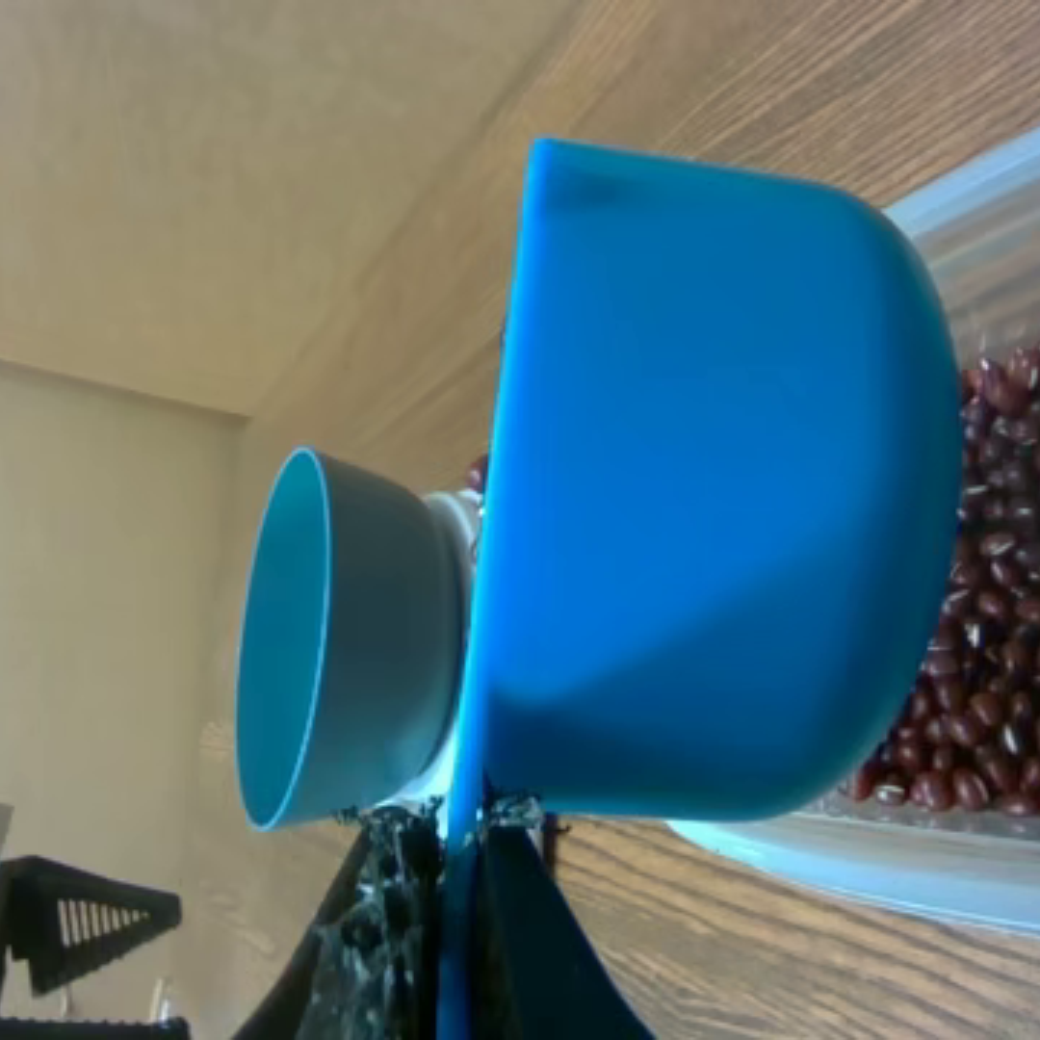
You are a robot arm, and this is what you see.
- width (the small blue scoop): 0.048 m
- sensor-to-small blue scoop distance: 0.093 m
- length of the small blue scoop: 0.070 m
